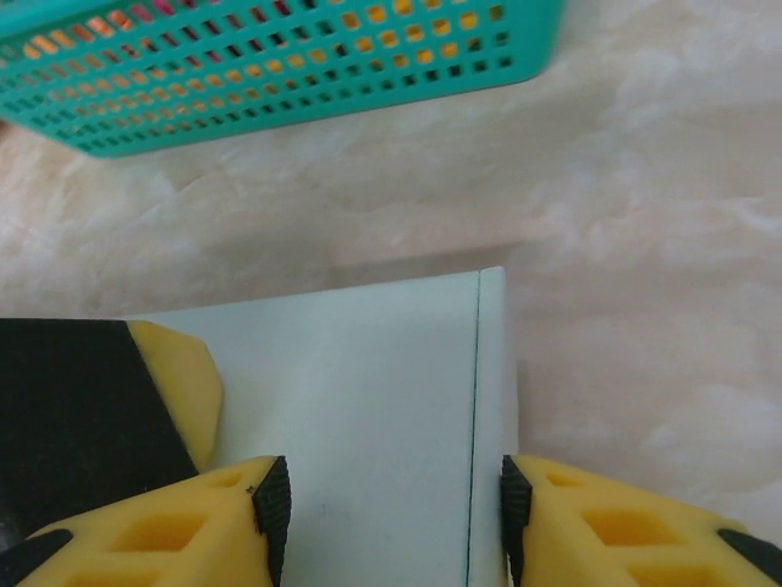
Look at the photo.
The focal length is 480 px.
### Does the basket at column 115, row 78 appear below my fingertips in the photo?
No.

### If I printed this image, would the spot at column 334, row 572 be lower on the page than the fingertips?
Yes.

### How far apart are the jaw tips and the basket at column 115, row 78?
The gap is 22.4 cm.

